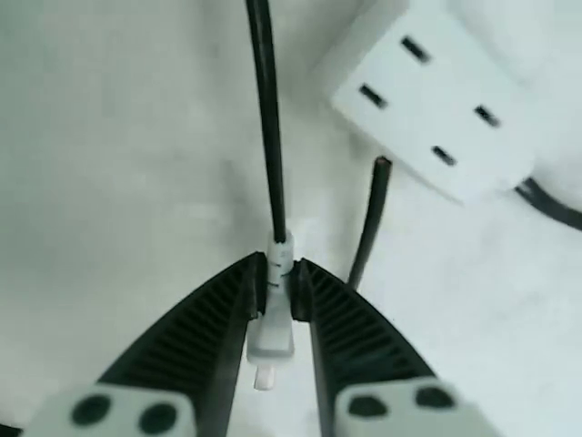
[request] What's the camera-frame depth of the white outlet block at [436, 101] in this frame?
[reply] The white outlet block at [436, 101] appears at a camera distance of 9 centimetres.
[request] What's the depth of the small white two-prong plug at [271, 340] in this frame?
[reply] The small white two-prong plug at [271, 340] appears at a camera distance of 13 centimetres.
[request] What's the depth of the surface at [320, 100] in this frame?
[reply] The surface at [320, 100] appears at a camera distance of 11 centimetres.
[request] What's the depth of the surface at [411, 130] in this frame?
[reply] The surface at [411, 130] appears at a camera distance of 9 centimetres.
